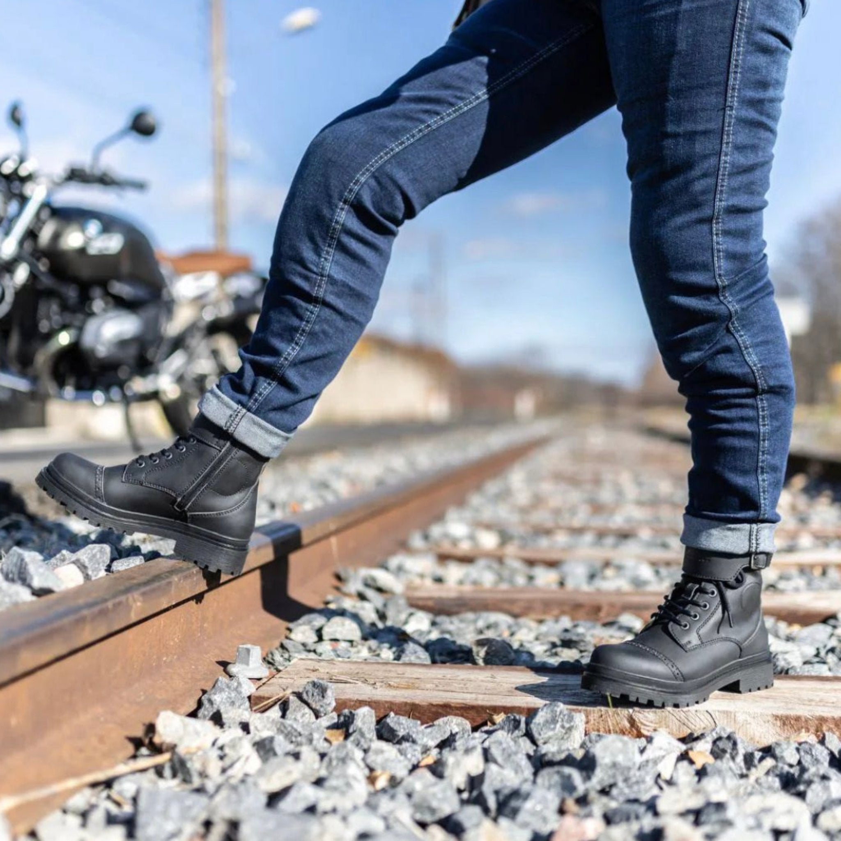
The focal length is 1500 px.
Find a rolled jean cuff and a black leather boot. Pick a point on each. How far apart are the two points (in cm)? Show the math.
Rolled jean cuff: at (243, 425), depth ≈ 192.2 cm
Black leather boot: at (171, 495), depth ≈ 195.8 cm
Offset across the image ≈ 13.5 cm
Depth offset = 195.8 − 192.2 = 3.6 cm
Total distance = √(offset across the image² + depth offset²) = √(13.5² + 3.6²) = 14.0 cm
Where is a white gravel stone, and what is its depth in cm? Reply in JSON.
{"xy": [183, 732], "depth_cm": 166.4}
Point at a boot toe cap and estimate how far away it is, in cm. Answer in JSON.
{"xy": [635, 661], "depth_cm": 181.6}
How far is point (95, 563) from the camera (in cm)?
190.9
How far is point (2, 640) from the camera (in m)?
1.493
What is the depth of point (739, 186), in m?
1.813
